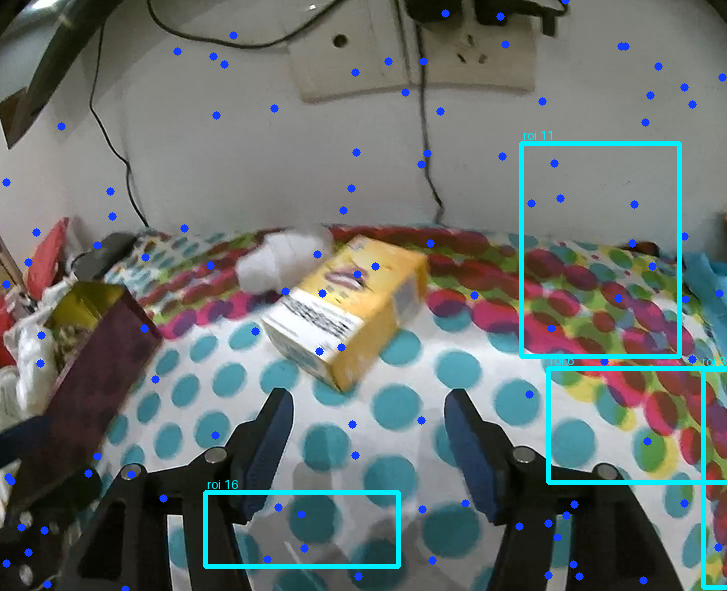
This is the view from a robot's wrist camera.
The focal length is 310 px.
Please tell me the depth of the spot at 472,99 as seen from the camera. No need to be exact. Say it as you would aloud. seventeen centimetres
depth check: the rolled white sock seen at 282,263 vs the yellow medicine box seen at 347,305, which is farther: the rolled white sock
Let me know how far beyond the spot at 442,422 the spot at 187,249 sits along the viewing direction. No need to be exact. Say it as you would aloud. eighteen centimetres
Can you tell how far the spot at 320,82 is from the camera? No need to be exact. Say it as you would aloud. nineteen centimetres
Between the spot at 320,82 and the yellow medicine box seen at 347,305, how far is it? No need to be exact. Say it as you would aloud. seventeen centimetres
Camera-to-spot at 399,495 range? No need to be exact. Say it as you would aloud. eleven centimetres
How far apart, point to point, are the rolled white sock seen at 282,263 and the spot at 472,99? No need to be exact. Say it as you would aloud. seventeen centimetres
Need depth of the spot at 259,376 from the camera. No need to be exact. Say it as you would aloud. sixteen centimetres
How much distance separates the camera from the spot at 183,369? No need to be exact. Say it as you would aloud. eighteen centimetres
